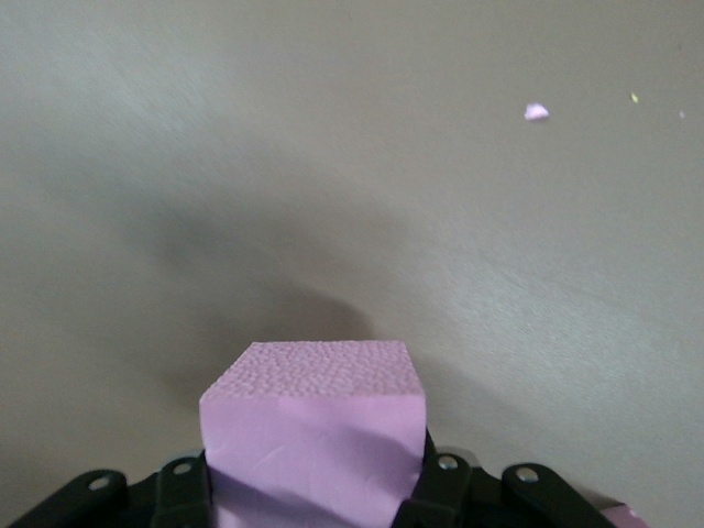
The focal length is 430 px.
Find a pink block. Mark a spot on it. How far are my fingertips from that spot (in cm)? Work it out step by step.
Where the fingertips would meet: at (326, 420), depth ≈ 16.4 cm
Pink block: at (314, 426), depth ≈ 11.0 cm
Forward = object depth - fingertip depth = 11.0 - 16.4 = -5.4 cm
Right of the fingertips ≈ 0.0 cm
Down from the fingertips ≈ -1.8 cm
Total distance = sqrt(forward^2 + right^2 + down^2) = sqrt((-5.4)^2 + 0.0^2 + (-1.8)^2) = 5.7 cm
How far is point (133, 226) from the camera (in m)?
0.212
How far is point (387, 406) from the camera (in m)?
0.110
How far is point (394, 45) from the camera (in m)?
0.201
